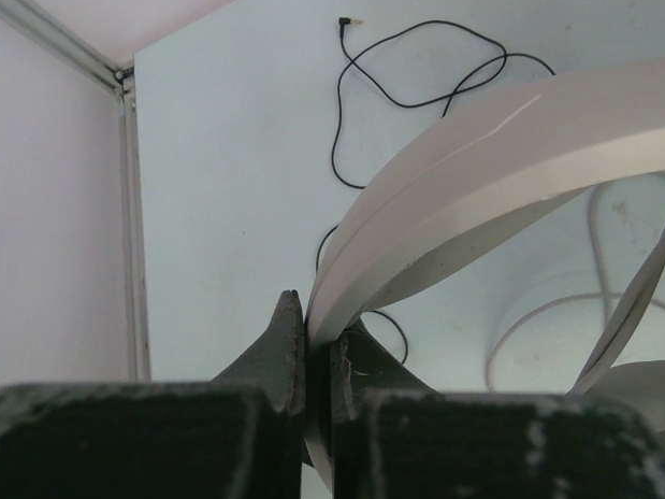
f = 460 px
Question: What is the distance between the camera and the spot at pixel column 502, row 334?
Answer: 398mm.

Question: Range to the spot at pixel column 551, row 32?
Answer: 449mm.

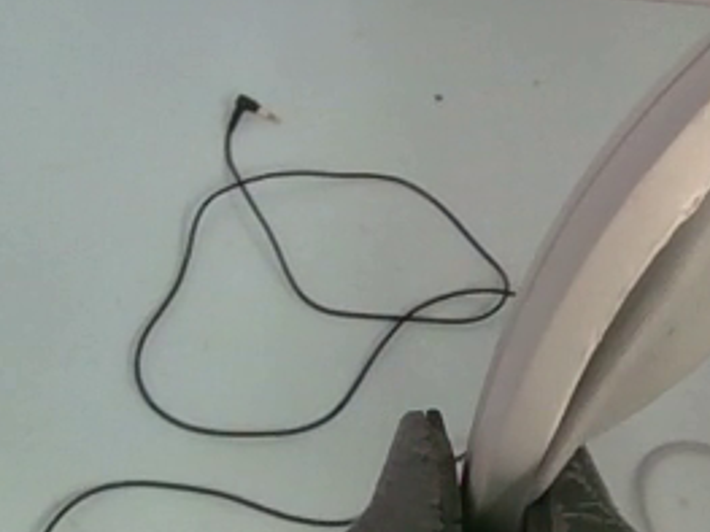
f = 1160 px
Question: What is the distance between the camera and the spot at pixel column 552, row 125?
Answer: 738mm.

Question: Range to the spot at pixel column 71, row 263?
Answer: 645mm.

